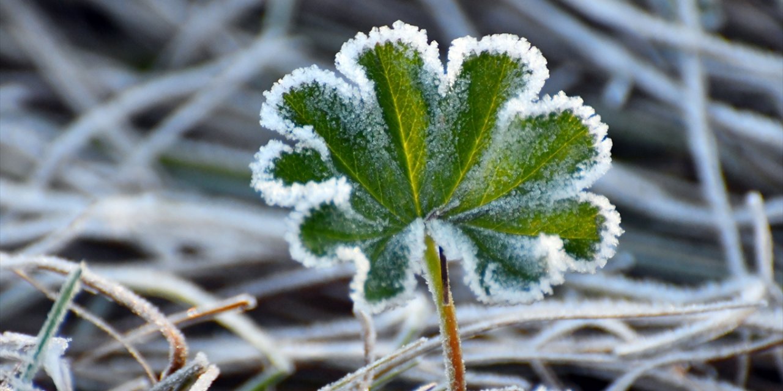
Estimate the distance between the camera and the small green shoot at (52, 323). Measure in inches. A rough figure will do.
=> That's 4 inches.
